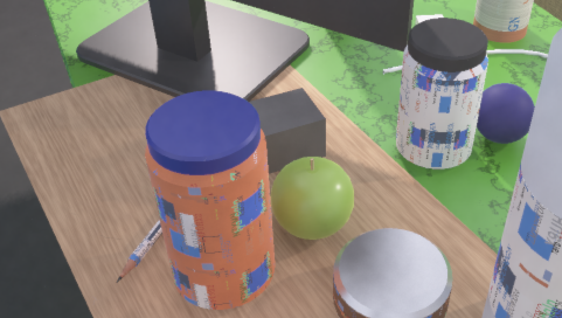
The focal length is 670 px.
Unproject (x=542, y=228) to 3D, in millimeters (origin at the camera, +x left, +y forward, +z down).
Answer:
(-142, 353, 38)

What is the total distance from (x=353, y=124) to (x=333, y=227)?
165 mm

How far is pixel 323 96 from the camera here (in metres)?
0.688

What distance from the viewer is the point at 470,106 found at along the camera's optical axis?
0.551 meters

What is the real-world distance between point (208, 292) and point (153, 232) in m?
0.092

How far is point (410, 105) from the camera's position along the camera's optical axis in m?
0.563

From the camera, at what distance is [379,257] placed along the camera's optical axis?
479mm

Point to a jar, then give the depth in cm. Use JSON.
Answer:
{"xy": [213, 196], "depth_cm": 41.5}

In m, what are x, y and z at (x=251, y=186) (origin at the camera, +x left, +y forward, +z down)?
(0.018, 0.427, 0.017)

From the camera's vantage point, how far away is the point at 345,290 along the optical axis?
0.460 m

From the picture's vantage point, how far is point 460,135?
0.568 m

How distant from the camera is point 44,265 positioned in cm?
156.5

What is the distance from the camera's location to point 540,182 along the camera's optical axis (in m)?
0.342
